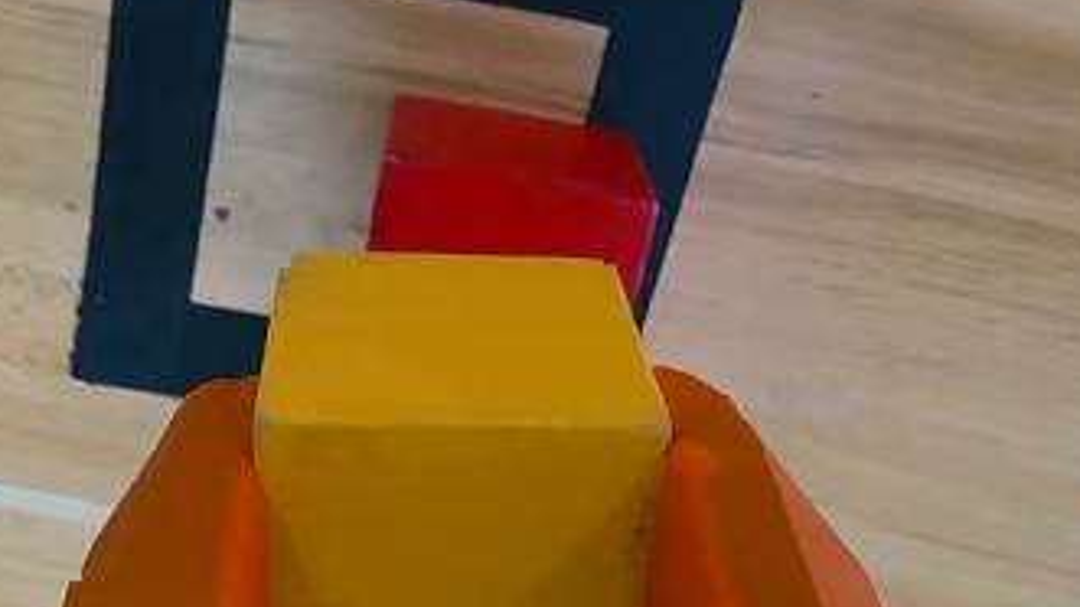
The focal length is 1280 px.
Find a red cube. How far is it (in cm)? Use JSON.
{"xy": [478, 181], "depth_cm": 18.2}
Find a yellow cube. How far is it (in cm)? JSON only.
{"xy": [464, 425], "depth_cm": 12.3}
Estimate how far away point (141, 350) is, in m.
0.240
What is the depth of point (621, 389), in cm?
12.8
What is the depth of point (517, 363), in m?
0.131
